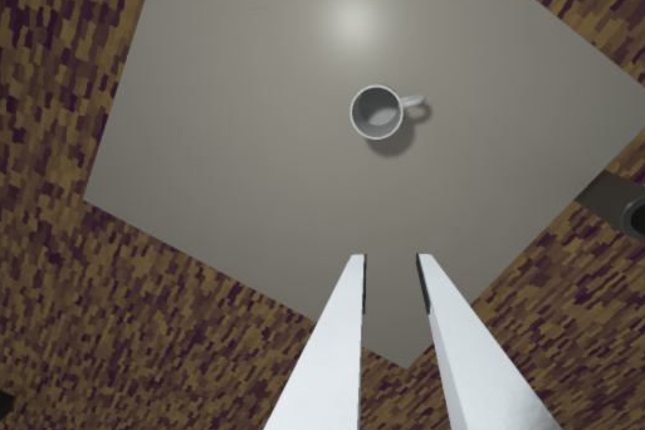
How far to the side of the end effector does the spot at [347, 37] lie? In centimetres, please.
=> left 4.6 centimetres
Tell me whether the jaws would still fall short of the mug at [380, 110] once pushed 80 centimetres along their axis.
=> nope
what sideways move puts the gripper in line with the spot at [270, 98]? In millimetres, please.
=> left 178 millimetres
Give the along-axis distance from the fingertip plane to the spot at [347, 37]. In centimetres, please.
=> 41.1 centimetres
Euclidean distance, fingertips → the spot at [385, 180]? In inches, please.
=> 16.3 inches
